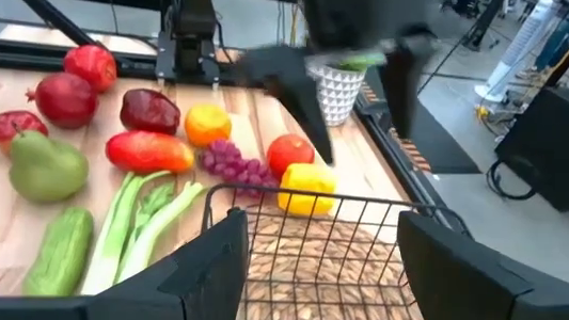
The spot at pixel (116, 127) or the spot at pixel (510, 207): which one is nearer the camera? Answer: I'd say the spot at pixel (116, 127).
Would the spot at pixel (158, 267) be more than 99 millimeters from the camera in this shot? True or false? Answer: false
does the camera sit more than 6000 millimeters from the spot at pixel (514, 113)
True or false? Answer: false
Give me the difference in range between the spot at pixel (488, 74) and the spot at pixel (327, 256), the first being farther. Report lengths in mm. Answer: Approximately 3363 millimeters.
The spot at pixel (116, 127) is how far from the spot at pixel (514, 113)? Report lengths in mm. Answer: That's roughly 3159 millimeters.
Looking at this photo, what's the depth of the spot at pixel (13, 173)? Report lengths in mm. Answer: 406 millimeters.
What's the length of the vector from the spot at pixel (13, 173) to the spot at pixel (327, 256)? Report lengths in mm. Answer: Around 383 millimeters, point to point.
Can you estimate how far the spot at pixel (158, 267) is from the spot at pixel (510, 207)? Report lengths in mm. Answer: Straight line: 2407 millimeters.
